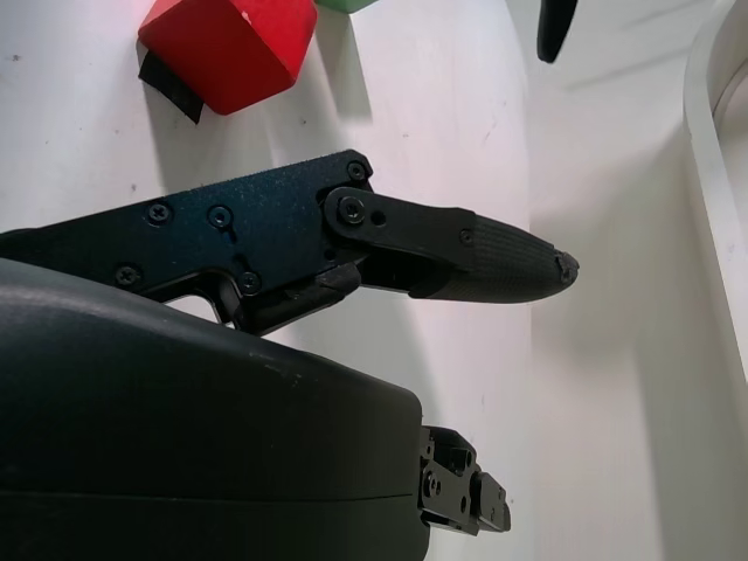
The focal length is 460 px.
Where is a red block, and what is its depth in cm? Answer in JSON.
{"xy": [237, 52], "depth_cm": 17.2}
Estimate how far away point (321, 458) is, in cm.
7.3
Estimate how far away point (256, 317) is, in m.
0.08
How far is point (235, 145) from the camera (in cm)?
20.8
